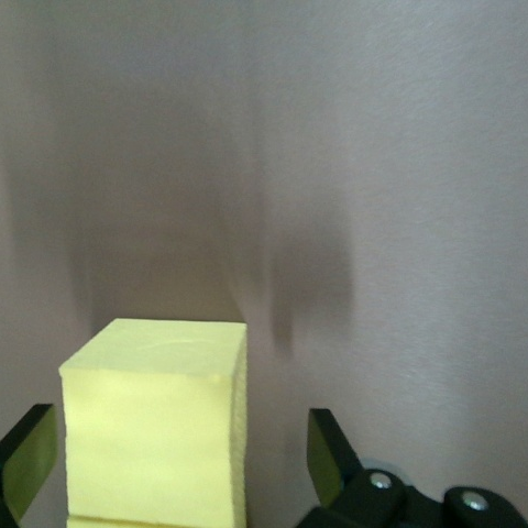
What distance separates the yellow block at column 154, row 389 from the camera? Roughly is fine. Don't use digits.
Fourteen centimetres.
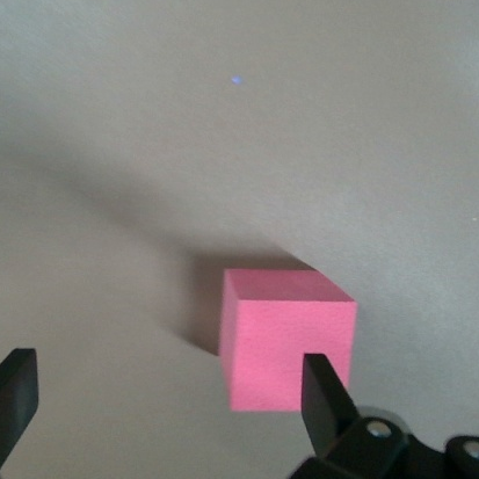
What distance separates the pink block from the camera? Roughly is fine. Don't use digits.
Twenty-two centimetres.
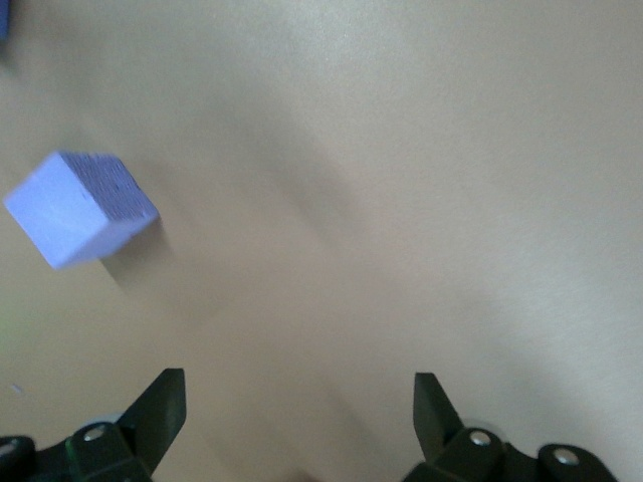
What distance separates the purple block at column 78, row 206 from the camera? Roughly is fine. Don't use digits.
Twenty-six centimetres.
